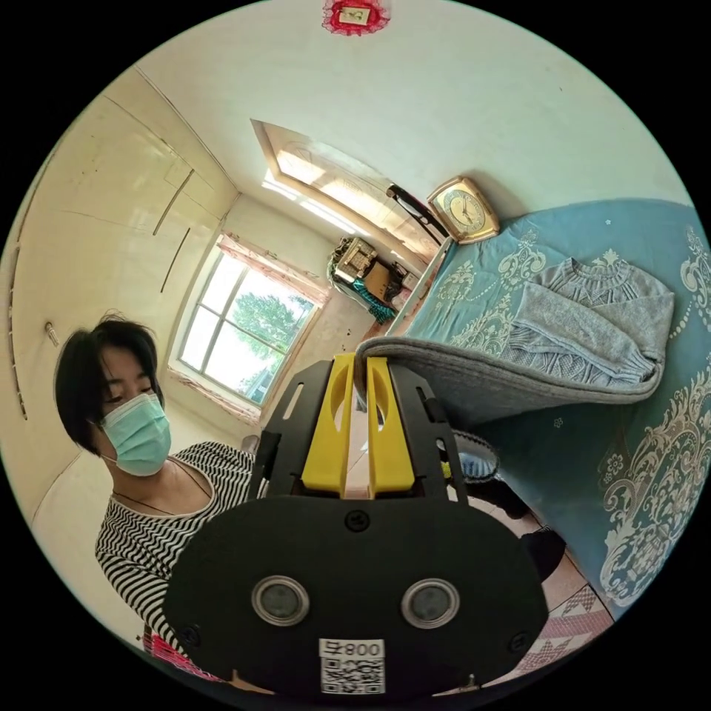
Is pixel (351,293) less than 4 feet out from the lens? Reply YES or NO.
NO

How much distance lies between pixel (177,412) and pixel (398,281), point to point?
16.1 feet

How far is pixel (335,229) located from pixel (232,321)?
8.0 feet

